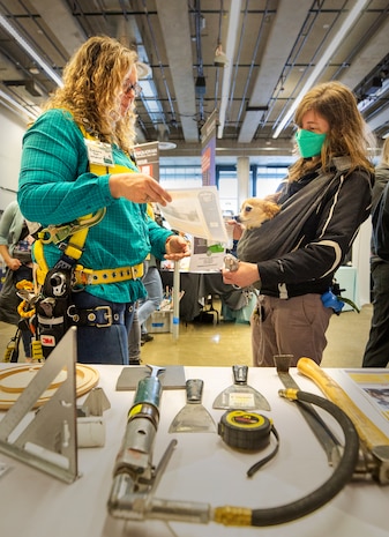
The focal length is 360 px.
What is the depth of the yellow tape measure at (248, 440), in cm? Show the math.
Edges: (225, 411), (263, 466)
Real size ≈ 11.5 cm
Size in the image = √((263 - 225)² + (466 - 411)²) = 67 px
Distance = focal length · real size / size in the image = 360 · 11.5 / 67 = 61.8 cm
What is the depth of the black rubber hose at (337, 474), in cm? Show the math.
Edges: (312, 393), (262, 527)
Real size ≈ 17.6 cm
Size in the image = √((312 - 262)² + (527 - 393)²) = 143 px
Distance = focal length · real size / size in the image = 360 · 17.6 / 143 = 44.3 cm
